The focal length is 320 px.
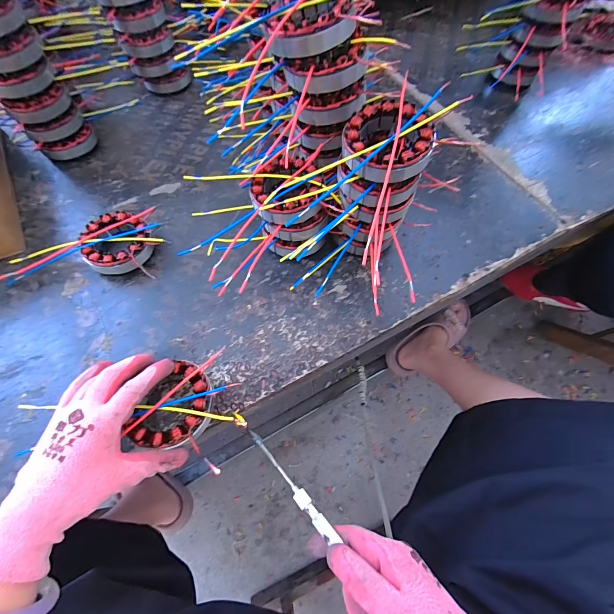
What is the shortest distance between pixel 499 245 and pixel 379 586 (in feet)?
1.380

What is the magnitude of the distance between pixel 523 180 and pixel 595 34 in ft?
1.652

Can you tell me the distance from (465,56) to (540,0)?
7.04 inches

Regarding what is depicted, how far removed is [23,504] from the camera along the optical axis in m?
0.229

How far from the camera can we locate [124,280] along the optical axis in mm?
419

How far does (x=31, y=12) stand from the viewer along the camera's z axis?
452 mm

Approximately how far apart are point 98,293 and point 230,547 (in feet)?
2.187

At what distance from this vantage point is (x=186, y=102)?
60.5 cm

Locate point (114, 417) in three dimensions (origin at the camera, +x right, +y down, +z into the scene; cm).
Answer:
(-16.1, 9.2, 27.1)

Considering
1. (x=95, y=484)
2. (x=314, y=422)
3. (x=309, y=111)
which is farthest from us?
(x=314, y=422)

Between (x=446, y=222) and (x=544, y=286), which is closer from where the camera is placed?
(x=446, y=222)

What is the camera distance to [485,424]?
50.8cm

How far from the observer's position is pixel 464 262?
438 millimetres

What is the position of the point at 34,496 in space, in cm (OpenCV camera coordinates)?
(-19.4, 13.5, 23.1)

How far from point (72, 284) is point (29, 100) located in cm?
26.0

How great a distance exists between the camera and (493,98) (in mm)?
626

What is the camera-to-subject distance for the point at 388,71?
2.082 feet

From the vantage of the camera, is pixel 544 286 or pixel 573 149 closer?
pixel 573 149

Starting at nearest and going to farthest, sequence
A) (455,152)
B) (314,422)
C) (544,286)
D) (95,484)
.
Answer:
(95,484)
(455,152)
(544,286)
(314,422)

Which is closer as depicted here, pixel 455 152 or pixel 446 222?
pixel 446 222

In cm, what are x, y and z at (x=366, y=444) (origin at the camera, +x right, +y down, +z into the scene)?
(15.4, 35.5, 83.7)

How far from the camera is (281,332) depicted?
1.276 feet

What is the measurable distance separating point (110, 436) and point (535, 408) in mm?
526
